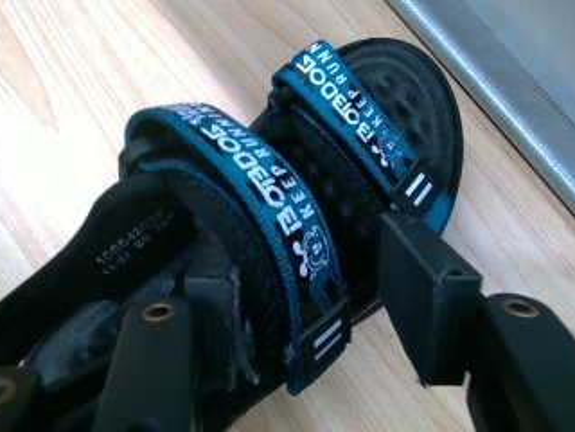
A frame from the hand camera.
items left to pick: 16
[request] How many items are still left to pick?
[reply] There are 16 items left to pick.
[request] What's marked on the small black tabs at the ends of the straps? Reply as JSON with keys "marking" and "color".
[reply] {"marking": "two parallel bars", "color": "white"}
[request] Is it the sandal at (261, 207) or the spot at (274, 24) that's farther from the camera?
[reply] The spot at (274, 24) is further away.
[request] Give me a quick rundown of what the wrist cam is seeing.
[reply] A black sandal with blue printed straps is lying on a light wood-grain surface, with the gripper's two dark jaws in front of it. A silvery-grey item with a stitched-looking edge sits in the top right corner.
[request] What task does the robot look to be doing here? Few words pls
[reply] Grasping footwear by its strap
